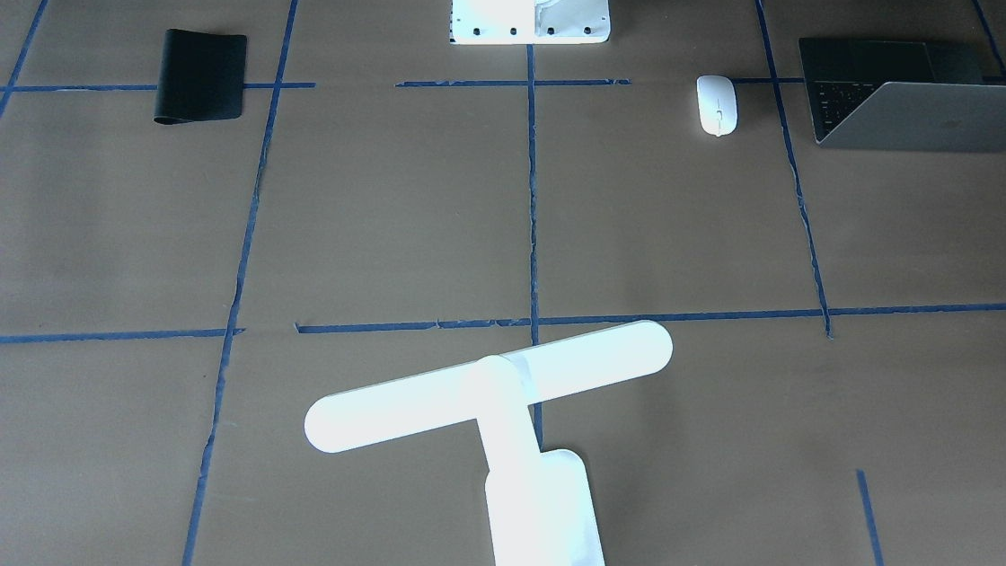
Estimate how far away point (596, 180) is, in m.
0.930
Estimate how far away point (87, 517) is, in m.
0.720
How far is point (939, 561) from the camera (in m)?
0.738
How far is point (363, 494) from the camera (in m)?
0.742
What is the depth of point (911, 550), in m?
0.740
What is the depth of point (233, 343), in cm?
80.9
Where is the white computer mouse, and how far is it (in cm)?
(716, 94), 97.5 cm
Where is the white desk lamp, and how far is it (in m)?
(540, 507), 0.420 m
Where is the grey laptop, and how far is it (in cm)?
(880, 95), 78.1 cm
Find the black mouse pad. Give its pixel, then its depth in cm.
(201, 75), 96.8 cm
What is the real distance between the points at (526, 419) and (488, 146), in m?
0.590
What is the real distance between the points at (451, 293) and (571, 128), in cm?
32.0
